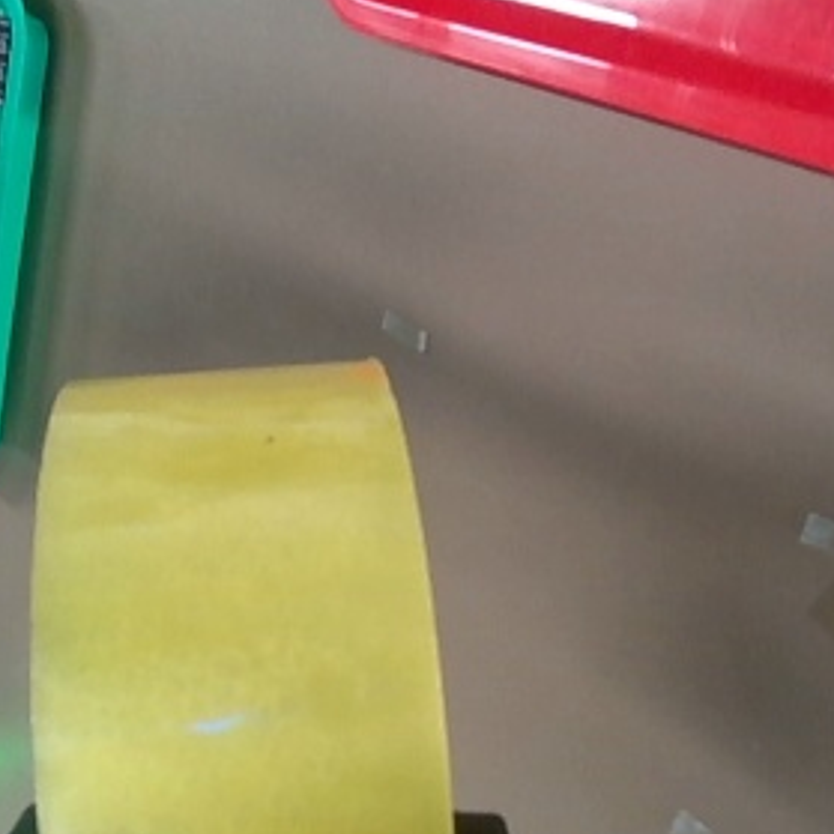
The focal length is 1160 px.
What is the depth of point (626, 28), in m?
0.414
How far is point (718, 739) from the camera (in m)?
0.423
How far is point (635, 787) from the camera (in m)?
0.452
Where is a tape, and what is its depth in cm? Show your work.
Pixel: (243, 799)
Edge pixels: (36, 745), (442, 713)
Apparent size = sqrt((442 - 36)^2 + (745 - 713)^2) = 407 px
Physical size ≈ 4.6 cm
Depth = focal length * physical size / apparent size = 1160 * 4.6 / 407 = 13.1 cm
